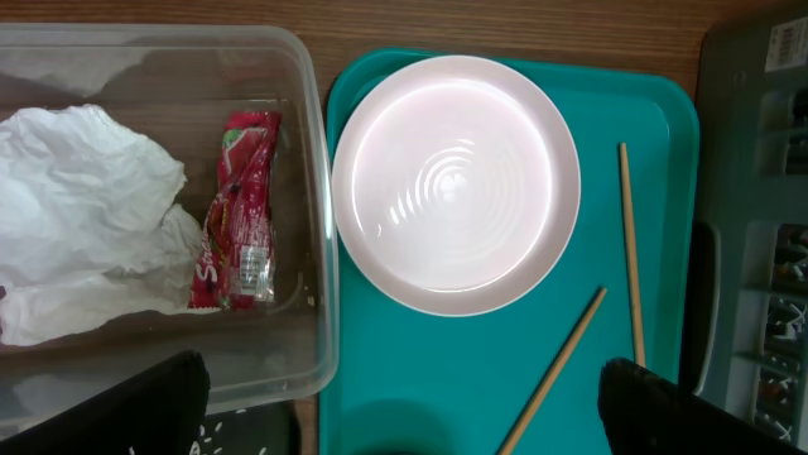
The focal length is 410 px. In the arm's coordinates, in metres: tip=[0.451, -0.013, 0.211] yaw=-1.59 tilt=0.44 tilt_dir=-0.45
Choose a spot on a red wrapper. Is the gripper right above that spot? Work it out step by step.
Red wrapper: pixel (240, 207)
Going straight down, the gripper lands at: (347, 257)
Gap right in the image ≈ -0.071 m
Gap up in the image ≈ 0.037 m
Image right, in the arm's axes = (cos(yaw), sin(yaw)) = (cos(-1.59), sin(-1.59)) = (-0.019, -1.000)
Image up, in the arm's axes = (-sin(yaw), cos(yaw)) = (1.000, -0.019)
Move = gap right × image right + gap up × image up = -0.071 × (-0.019, -1.000) + 0.037 × (1.000, -0.019) = (0.038, 0.070) m
Goal = tip + move = (0.451, -0.013) + (0.038, 0.070) = (0.489, 0.057) m
Distance to move = √(0.038² + 0.070²) = 0.080 m
Lined up (within 0.02 m)? 0.080 ≥ 0.02, so no
